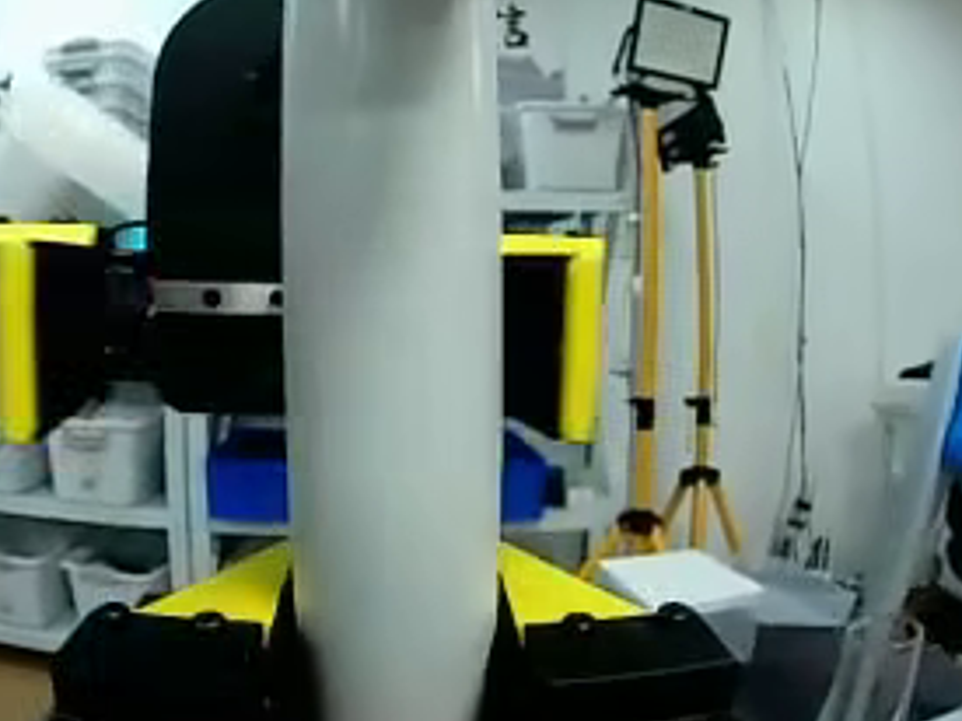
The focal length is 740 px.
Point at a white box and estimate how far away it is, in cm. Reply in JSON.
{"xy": [575, 145], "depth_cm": 187.9}
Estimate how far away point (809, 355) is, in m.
2.406
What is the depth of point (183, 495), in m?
1.783
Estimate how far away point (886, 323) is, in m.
2.433
